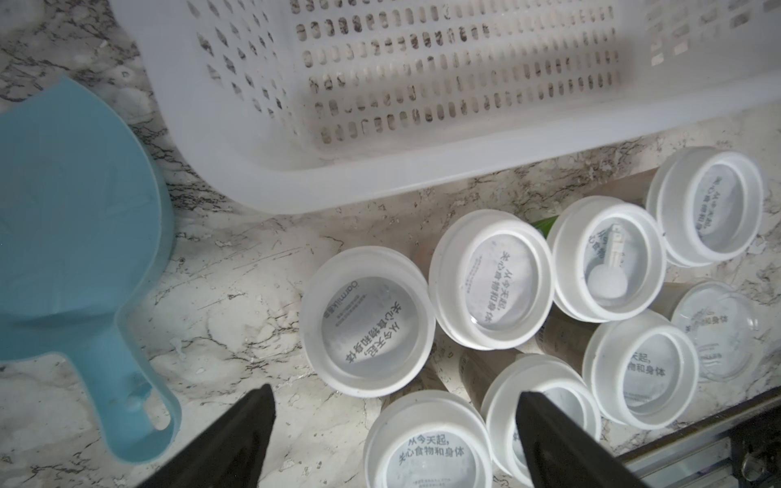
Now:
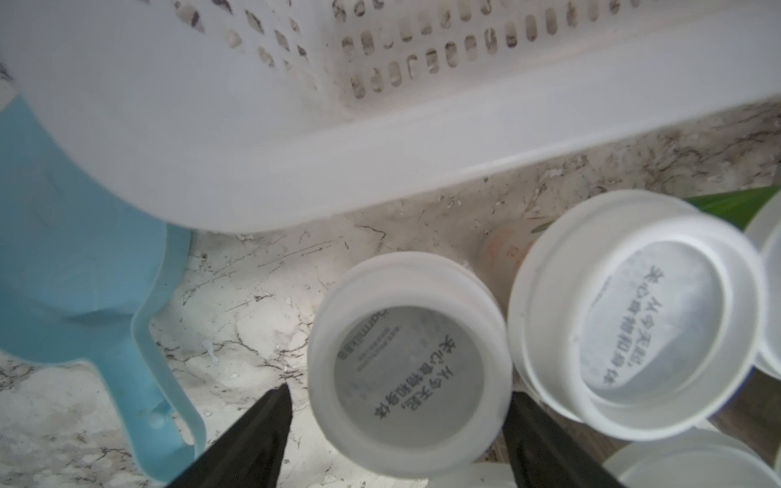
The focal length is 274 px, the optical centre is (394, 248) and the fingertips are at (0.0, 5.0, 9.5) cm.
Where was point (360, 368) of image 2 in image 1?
[338, 324]
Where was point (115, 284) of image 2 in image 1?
[86, 286]
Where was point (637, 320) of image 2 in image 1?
[500, 283]
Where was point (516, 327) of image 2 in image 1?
[433, 290]
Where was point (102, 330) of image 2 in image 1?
[69, 328]
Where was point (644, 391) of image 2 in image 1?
[507, 323]
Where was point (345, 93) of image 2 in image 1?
[316, 139]
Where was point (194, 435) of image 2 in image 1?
[173, 417]
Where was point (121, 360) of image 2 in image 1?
[91, 354]
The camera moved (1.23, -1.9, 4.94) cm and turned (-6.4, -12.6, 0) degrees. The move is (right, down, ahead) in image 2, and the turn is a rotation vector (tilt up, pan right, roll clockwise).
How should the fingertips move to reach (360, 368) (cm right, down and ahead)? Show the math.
Same point in image 1: (338, 324)
Lens distortion: small
Corrected for the turn = (338, 324) rotated by (6.4, 12.6, 0) degrees = (400, 291)
Parallax in y = 291 - 368 = -77 px
Pixels from centre = 291 - 248 = 43 px
Depth = (focal length * move down - pixels from centre * move ahead) / parallax = (274 * (-1.9) - 43 * 4.94) / (-77) = (-520.6 - 212.42) / (-77) = -733.02 / (-77) = 9.5 cm
Right of the camera ~ -1.2 cm
Down from the camera ~ 3.9 cm
Offset = (right, down, depth) - fingertips = (-1.2, 3.9, 9.5) - (0.0, 5.0, 9.5) = (-1.2, -1.1, 0.0) cm
Would closing now pinch that exact spot? maybe
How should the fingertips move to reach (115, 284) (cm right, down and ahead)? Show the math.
Same point in image 1: (86, 286)
Lens distortion: small
Corrected for the turn = (86, 286) rotated by (6.4, 12.6, 0) degrees = (198, 251)
Parallax in x = 198 - 115 = 83 px
Pixels from centre = 198 - 394 = -196 px
Depth = (focal length * move right - pixels from centre * move ahead) / parallax = (274 * 1.23 - (-196) * 4.94) / 83 = (337.02 - (-968.24)) / 83 = 1305.26 / 83 = 15.7 cm
Right of the camera ~ -16.0 cm
Down from the camera ~ 1.9 cm
Offset = (right, down, depth) - fingertips = (-16.0, 1.9, 15.7) - (0.0, 5.0, 9.5) = (-16.0, -3.1, 6.2) cm
Would closing now pinch that exact spot? no
